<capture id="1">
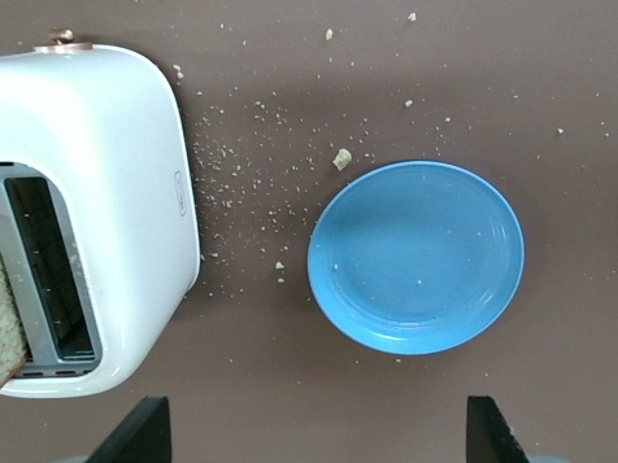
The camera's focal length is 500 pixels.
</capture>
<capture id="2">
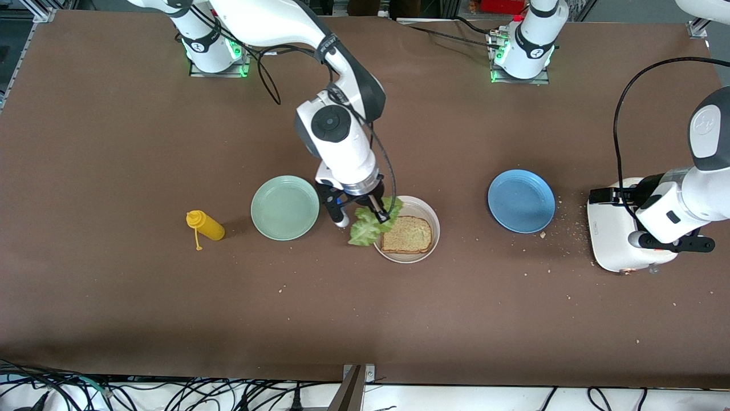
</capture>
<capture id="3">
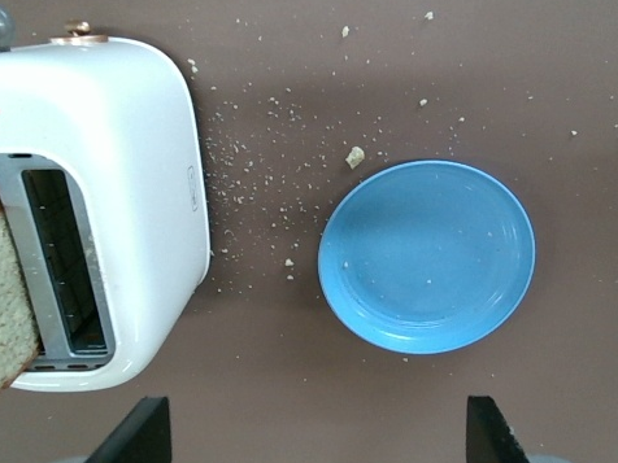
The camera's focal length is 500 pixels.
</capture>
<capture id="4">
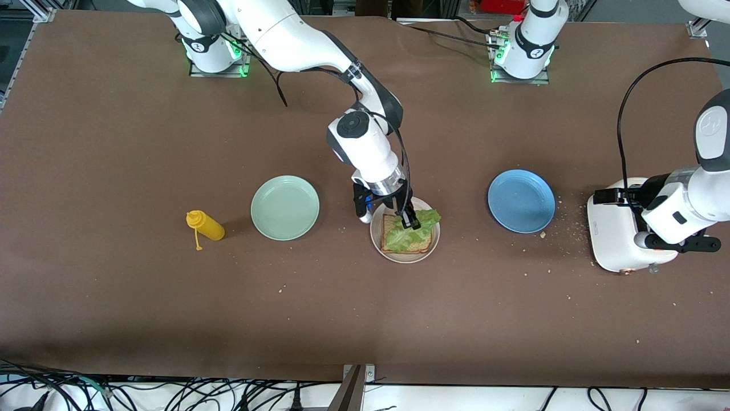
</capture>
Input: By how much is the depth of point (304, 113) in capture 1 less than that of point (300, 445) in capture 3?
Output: 15.4 centimetres.
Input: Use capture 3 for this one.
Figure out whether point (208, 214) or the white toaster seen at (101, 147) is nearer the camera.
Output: The white toaster seen at (101, 147).
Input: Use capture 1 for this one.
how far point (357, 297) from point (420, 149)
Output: 15.6 centimetres.
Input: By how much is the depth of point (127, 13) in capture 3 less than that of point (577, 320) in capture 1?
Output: 8.8 centimetres.
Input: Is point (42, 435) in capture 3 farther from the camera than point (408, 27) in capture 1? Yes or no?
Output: Yes.
